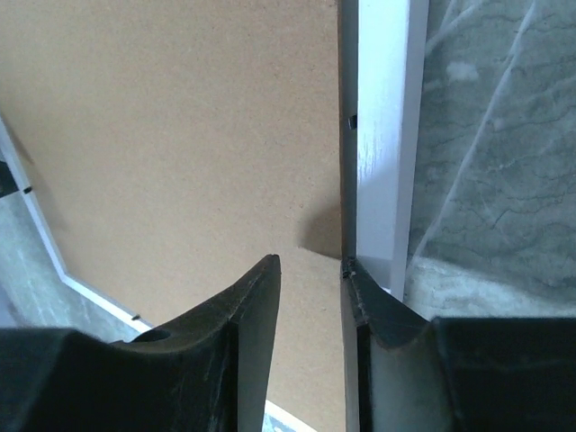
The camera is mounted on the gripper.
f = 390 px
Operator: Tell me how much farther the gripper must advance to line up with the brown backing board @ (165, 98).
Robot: 6.9 centimeters.
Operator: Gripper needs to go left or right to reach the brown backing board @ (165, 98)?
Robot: Left.
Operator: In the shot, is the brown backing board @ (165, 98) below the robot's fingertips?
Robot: No.
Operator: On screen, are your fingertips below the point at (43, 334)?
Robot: No.
